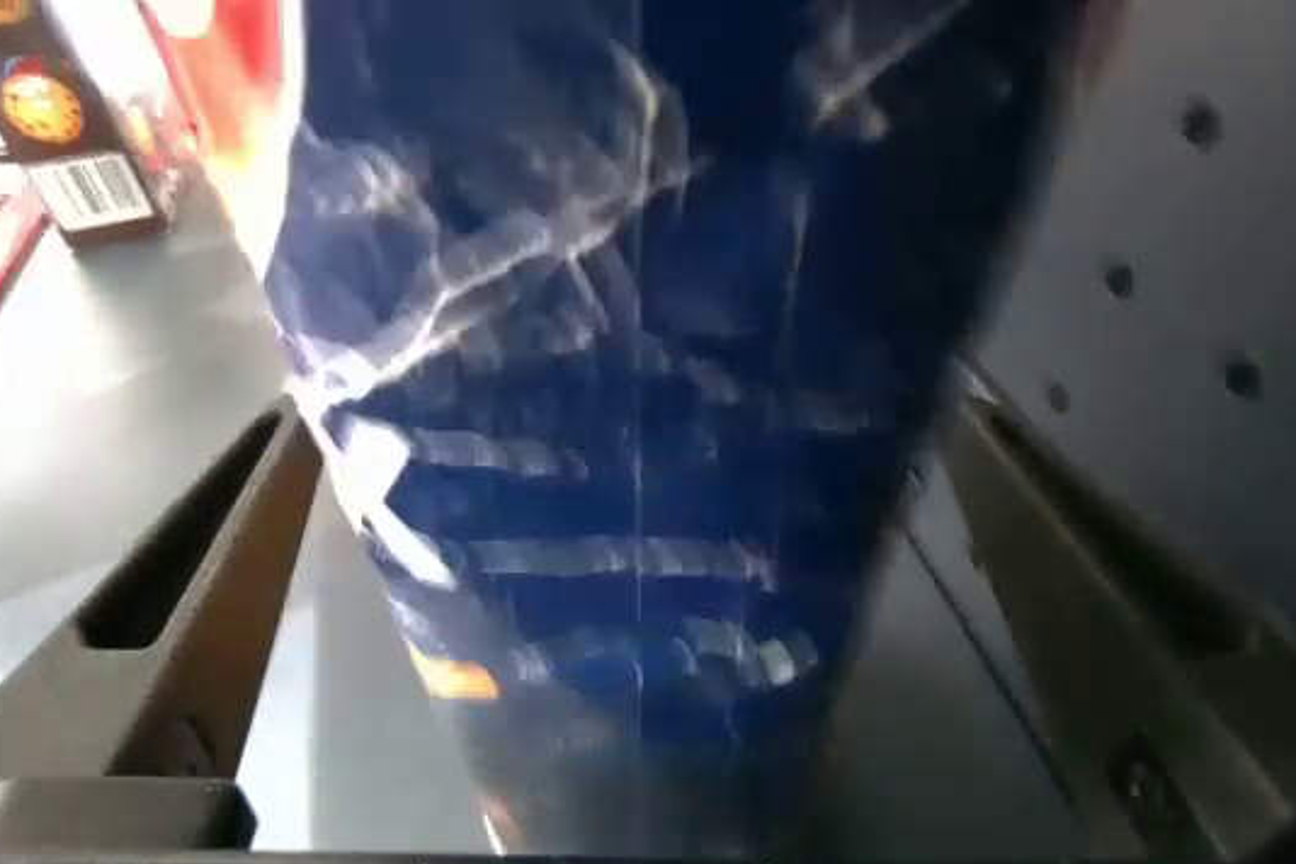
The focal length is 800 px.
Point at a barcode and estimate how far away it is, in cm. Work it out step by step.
Position in the image: (91, 192)
Edges: (44, 200), (140, 183)
Apparent size = √((140 − 44)² + (200 − 183)²) = 97 px
True size ≈ 4.1 cm
Depth = focal length × true size / apparent size = 800 × 4.1 / 97 = 33.8 cm
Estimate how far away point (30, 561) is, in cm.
22.9
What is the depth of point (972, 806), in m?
0.17
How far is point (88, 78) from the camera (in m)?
0.30
